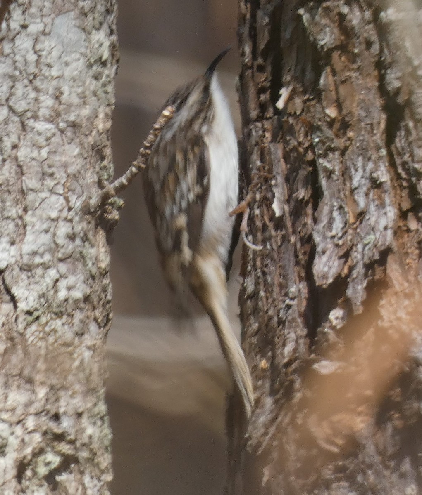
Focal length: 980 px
The physical length of the small twig at (140, 158) comes to roughly 3.7 cm.
From the image, the width of the bird is estimated at 3.0 cm.
The distance from the small twig at (140, 158) to the bird at (200, 207) is 4.2 cm.
